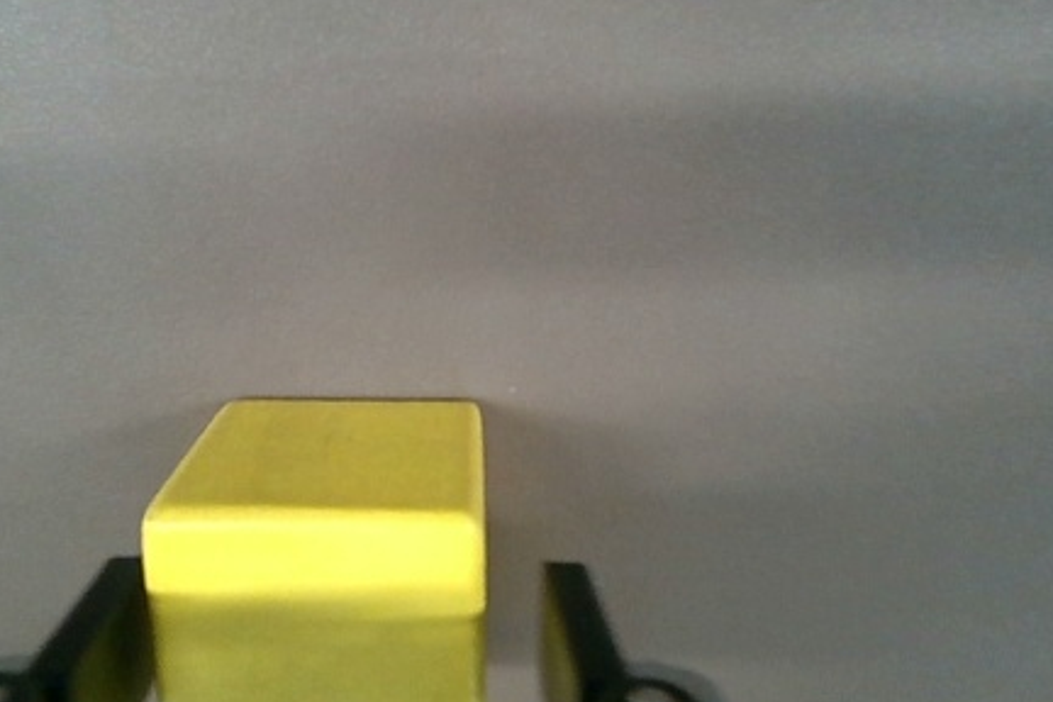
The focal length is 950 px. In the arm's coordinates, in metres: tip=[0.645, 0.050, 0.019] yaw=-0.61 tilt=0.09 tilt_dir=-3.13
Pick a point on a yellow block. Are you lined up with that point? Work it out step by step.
Yellow block: at (315, 535)
Spot straight below the gripper: (353, 607)
Error right in the image ~ -0.001 m
Error up in the image ~ 0.026 m
Image right, in the arm's axes = (cos(yaw), sin(yaw)) = (cos(-0.61), sin(-0.61)) = (0.820, -0.573)
Image up, in the arm's axes = (-sin(yaw), cos(yaw)) = (0.573, 0.820)
Move = error right * image right + error up * image up = -0.001 * (0.820, -0.573) + 0.026 * (0.573, 0.820) = (0.014, 0.022) m
Target = tip + move = (0.645, 0.050) + (0.014, 0.022) = (0.659, 0.072) m
Length of the move = sqrt(0.014**2 + 0.022**2) = 0.026 m
Lined up (within 0.02 m)? 0.026 >= 0.02, so no
